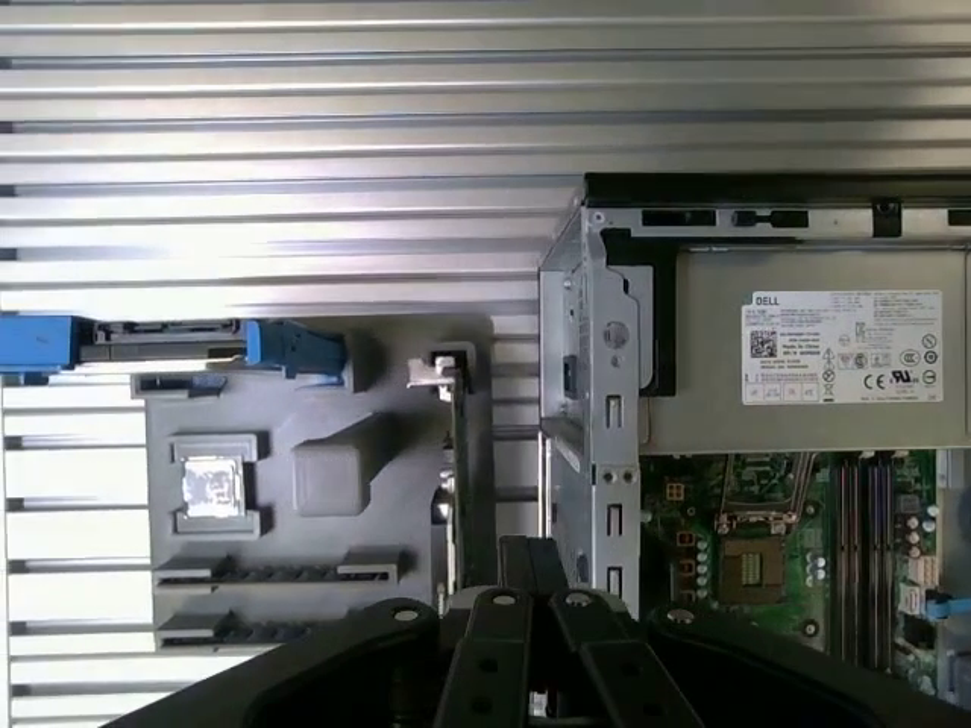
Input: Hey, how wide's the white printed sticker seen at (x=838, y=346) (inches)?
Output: 1.6 inches
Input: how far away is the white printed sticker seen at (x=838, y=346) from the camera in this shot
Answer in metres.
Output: 0.225 metres
